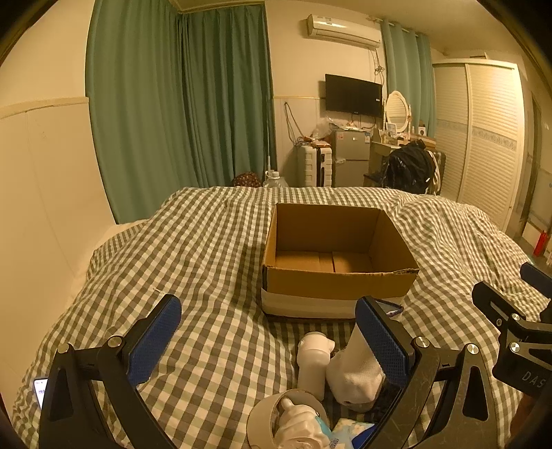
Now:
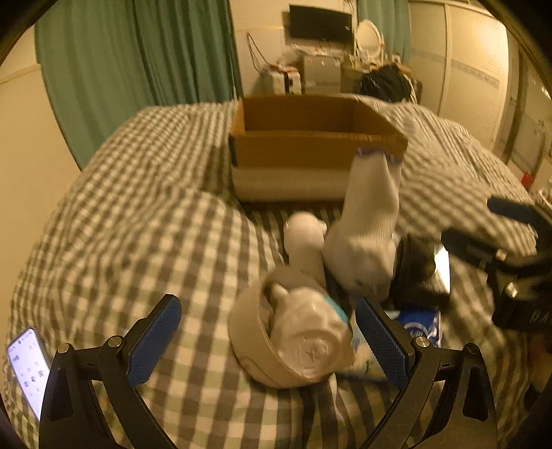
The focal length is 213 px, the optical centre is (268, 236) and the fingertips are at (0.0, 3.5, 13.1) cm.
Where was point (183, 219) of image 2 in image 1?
[217, 335]
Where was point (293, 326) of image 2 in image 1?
[290, 434]
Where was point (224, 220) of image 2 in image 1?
[250, 338]
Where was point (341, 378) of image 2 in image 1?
out of view
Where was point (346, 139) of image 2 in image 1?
[362, 275]
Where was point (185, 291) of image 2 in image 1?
[218, 398]
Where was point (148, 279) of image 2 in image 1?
[190, 384]
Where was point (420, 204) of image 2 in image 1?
[421, 326]
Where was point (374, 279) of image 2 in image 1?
[360, 401]
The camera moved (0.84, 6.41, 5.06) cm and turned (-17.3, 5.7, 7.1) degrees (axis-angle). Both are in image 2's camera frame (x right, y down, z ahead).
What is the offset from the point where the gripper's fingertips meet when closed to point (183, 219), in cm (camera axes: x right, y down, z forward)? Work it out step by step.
In image 1: (217, 335)
Lens distortion: too large to triangulate
Depth by eye ≈ 17.7 cm
Right of the camera ≈ -7.4 cm
Down from the camera ≈ -1.5 cm
From the fingertips = (right, down, depth) − fingertips = (-7.4, -1.5, 17.7) − (0.0, 3.5, 13.1) = (-7.4, -5.0, 4.6) cm
If I closed now, would that point be between the fingertips? no
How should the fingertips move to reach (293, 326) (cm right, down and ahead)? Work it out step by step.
In image 1: (290, 434)
Lens distortion: too large to triangulate
Depth by eye ≈ 9.9 cm
Right of the camera ≈ 1.3 cm
Down from the camera ≈ 4.5 cm
From the fingertips = (right, down, depth) − fingertips = (1.3, 4.5, 9.9) − (0.0, 3.5, 13.1) = (1.3, 1.0, -3.2) cm
If I closed now, would that point be between the fingertips? maybe
